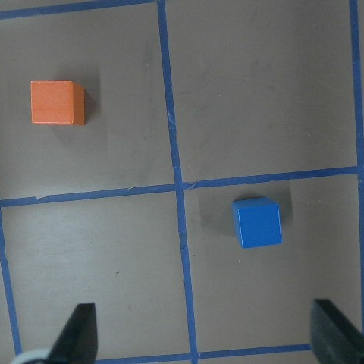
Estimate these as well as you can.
In which direction and by how much should the end effector translate sideways to align with the blue block @ (256,223)?
Right: 83 millimeters
How far is the blue block @ (256,223) from me, looking through this camera?
About 416 millimeters
